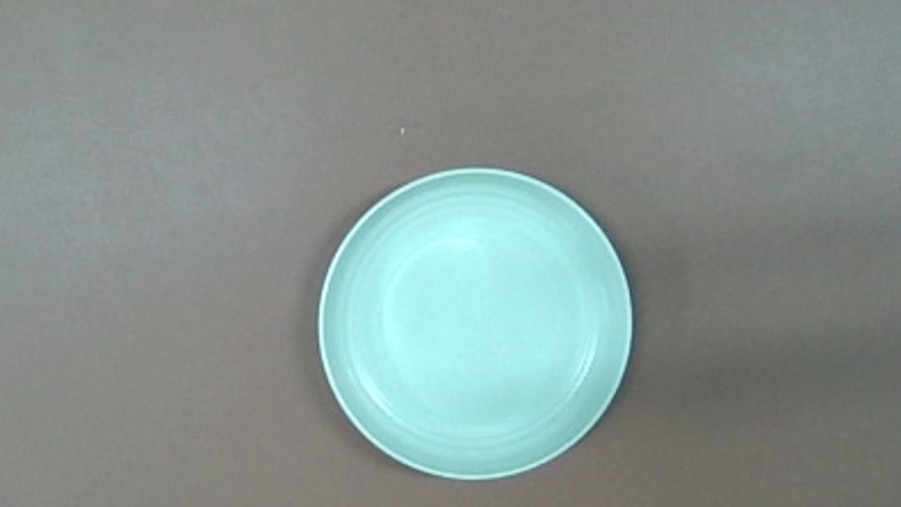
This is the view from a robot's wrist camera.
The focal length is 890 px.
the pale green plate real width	0.18m
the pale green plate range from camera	0.54m
